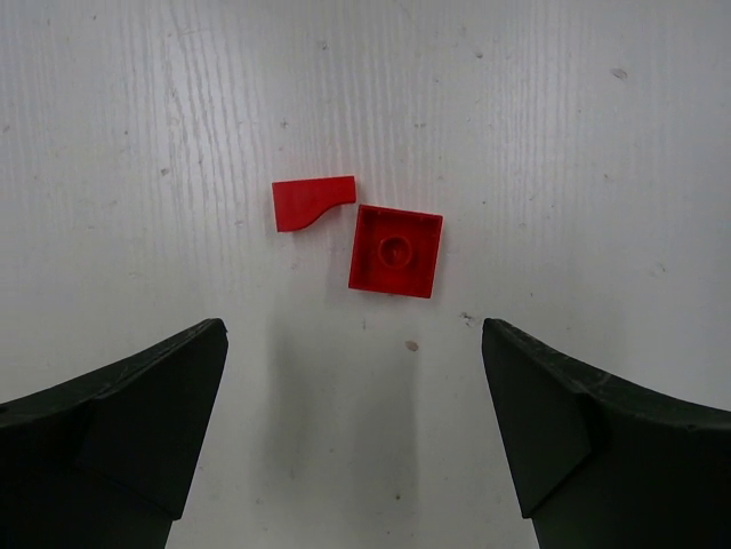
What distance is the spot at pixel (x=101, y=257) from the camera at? 18.4 centimetres
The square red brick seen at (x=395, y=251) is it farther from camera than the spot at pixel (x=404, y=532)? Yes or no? no
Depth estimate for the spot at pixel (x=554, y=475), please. 9.5 centimetres
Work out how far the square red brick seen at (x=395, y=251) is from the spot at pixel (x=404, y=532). 13.0 centimetres
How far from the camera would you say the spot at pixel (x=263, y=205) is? 18.4 centimetres
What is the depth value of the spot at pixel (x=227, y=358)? 19.0 centimetres
